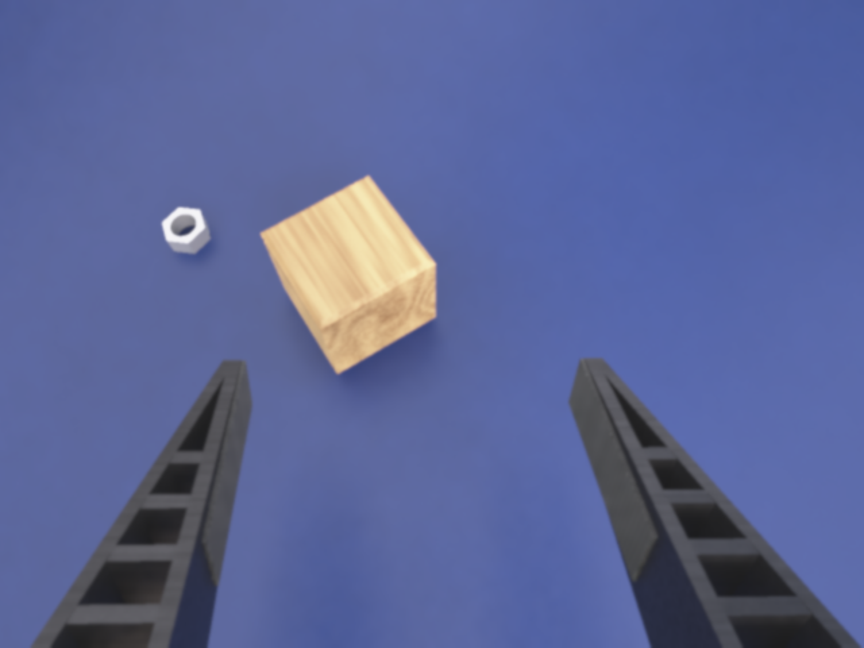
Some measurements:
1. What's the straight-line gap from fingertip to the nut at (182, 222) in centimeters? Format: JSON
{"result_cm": 11.8}
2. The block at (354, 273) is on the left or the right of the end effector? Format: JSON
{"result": "left"}
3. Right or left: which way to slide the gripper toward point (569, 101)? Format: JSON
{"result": "right"}
